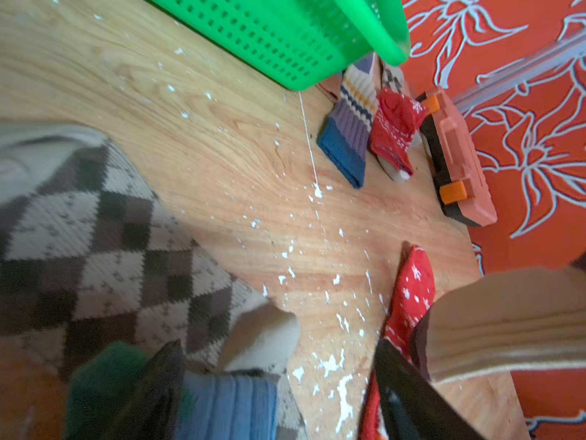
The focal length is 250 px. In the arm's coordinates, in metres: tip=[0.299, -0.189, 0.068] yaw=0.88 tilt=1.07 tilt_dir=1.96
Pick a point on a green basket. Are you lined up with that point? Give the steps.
Green basket: pixel (301, 40)
Spot straight below the gripper: (216, 347)
Offset right in the picture: about 0.020 m
Offset up in the picture: about 0.186 m
Picture right, in the arm's axes = (cos(yaw), sin(yaw)) = (cos(0.88), sin(0.88)) = (0.637, 0.771)
Picture up, in the arm's axes = (-sin(yaw), cos(yaw)) = (-0.771, 0.637)
Move = offset right * picture right + offset up * picture up = 0.020 * (0.637, 0.771) + 0.186 * (-0.771, 0.637) = (-0.131, 0.134) m
Target = tip + move = (0.299, -0.189) + (-0.131, 0.134) = (0.168, -0.055) m
Length of the move = sqrt((-0.131)^2 + 0.134^2) = 0.187 m
Lined up (within 0.02 m)? 0.187 >= 0.02, so no
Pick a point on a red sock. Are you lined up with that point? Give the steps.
Red sock: pixel (414, 294)
Spot straight below the gripper: (216, 347)
Offset right in the picture: about 0.241 m
Offset up in the picture: about 0.041 m
Picture right, in the arm's axes = (cos(yaw), sin(yaw)) = (cos(0.88), sin(0.88)) = (0.637, 0.771)
Picture up, in the arm's axes = (-sin(yaw), cos(yaw)) = (-0.771, 0.637)
Move = offset right * picture right + offset up * picture up = 0.241 * (0.637, 0.771) + 0.041 * (-0.771, 0.637) = (0.122, 0.212) m
Target = tip + move = (0.299, -0.189) + (0.122, 0.212) = (0.421, 0.023) m
Length of the move = sqrt(0.122^2 + 0.212^2) = 0.245 m
Lined up (within 0.02 m)? 0.245 >= 0.02, so no
